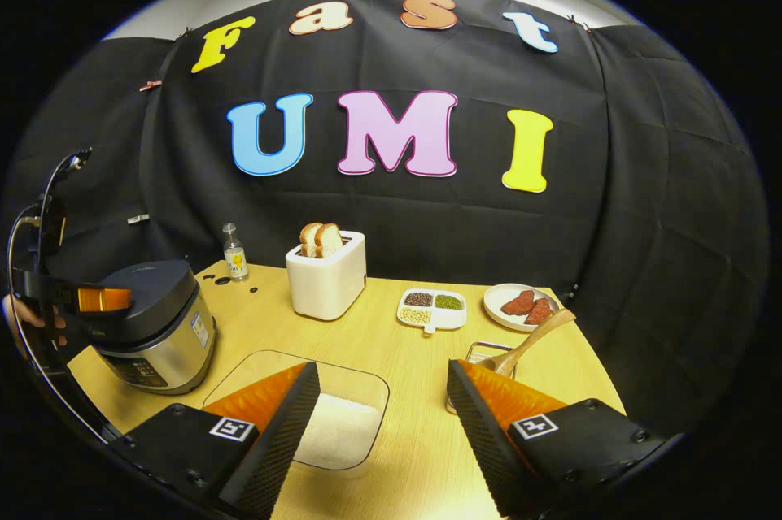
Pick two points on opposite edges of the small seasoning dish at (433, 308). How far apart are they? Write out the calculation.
Physical span ≈ 16.3 cm
Edge pixels: (396, 309), (466, 314)
Span in pixels = √((466 − 396)² + (314 − 309)²) = 70 px
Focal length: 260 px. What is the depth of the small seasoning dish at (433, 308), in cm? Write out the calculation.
Distance from the camera = focal length × physical span / span in pixels = 260 × 16.3 / 70 = 60.5 cm
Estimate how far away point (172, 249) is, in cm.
76.9
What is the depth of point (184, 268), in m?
0.358
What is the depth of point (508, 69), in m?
0.586
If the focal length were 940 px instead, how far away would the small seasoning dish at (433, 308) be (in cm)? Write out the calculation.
Distance from the camera = focal length × physical span / span in pixels = 940 × 16.3 / 70 = 218.9 cm
